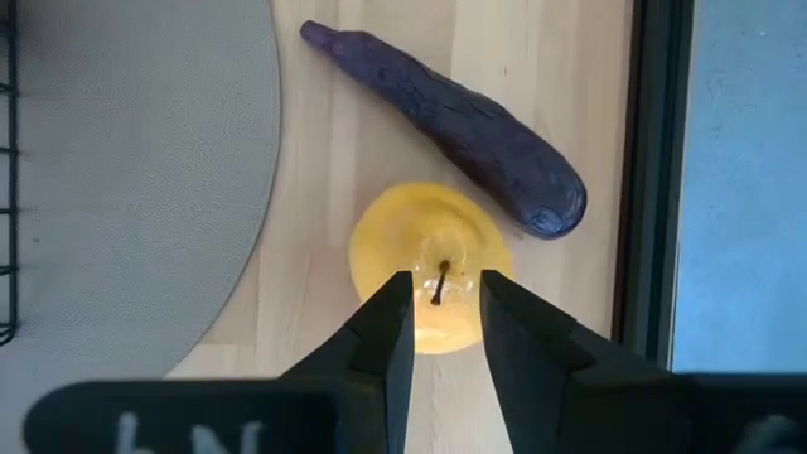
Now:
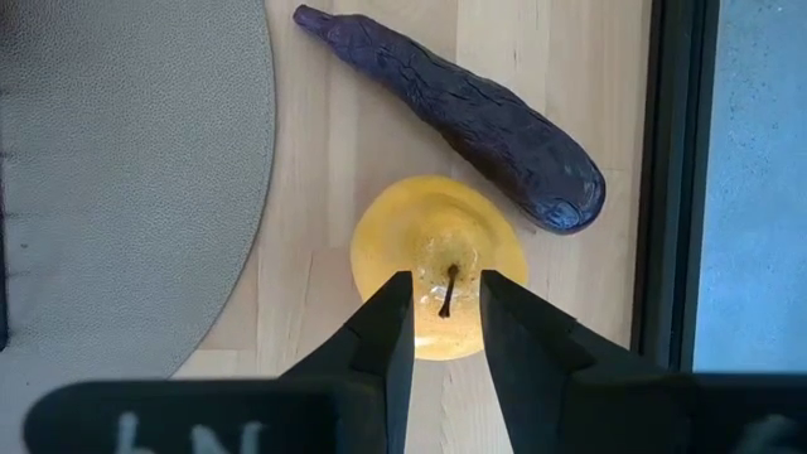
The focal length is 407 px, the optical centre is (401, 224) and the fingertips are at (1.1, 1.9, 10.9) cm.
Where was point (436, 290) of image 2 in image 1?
[429, 284]
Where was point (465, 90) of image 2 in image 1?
[460, 104]
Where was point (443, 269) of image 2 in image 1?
[435, 264]
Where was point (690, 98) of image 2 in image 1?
[667, 114]
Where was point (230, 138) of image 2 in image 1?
[237, 141]
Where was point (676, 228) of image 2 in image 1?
[653, 235]
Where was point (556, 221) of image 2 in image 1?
[541, 226]
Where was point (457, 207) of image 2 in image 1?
[449, 211]
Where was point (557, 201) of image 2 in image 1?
[542, 207]
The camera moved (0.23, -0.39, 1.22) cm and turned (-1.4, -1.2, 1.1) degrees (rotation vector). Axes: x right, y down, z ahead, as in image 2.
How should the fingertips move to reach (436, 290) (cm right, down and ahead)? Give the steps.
In image 1: (429, 284)
Lens distortion: small
Corrected for the turn = (429, 284) rotated by (1.4, 1.2, -1.1) degrees = (439, 273)
Disparity in y = 273 - 290 = -17 px
Pixels from centre = 273 - 224 = 49 px
Depth = (focal length * move down - pixels from centre * move ahead) / disparity = (407 * (-0.39) - 49 * 1.22) / (-17) = (-158.73 - 59.78) / (-17) = -218.51 / (-17) = 12.9 cm
Right of the camera = (x - centre x) * depth / focal length = (436 - 401) * 12.9 / 407 = 1.1 cm
Down from the camera = (y - centre y) * depth / focal length = (290 - 224) * 12.9 / 407 = 2.1 cm
From the fingertips = (right, down, depth) - fingertips = (1.1, 2.1, 12.9) - (1.1, 1.9, 10.9) = (0.0, 0.2, 2.0) cm
Between the fingers? no
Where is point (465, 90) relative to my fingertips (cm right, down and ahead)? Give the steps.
In image 1: (460, 104)
Lens distortion: small
Corrected for the turn = (460, 104) rotated by (1.4, 1.2, -1.1) degrees = (467, 91)
Disparity in x = 467 - 465 = 2 px, too small to triangulate
Estimated depth ~ 17.3 cm
Right of the camera = (x - centre x) * depth / focal length = (465 - 401) * 17.3 / 407 = 2.7 cm
Down from the camera = (y - centre y) * depth / focal length = (90 - 224) * 17.3 / 407 = -5.7 cm
From the fingertips = (right, down, depth) - fingertips = (2.7, -5.7, 17.3) - (1.1, 1.9, 10.9) = (1.6, -7.6, 6.4) cm
Between the fingers? no
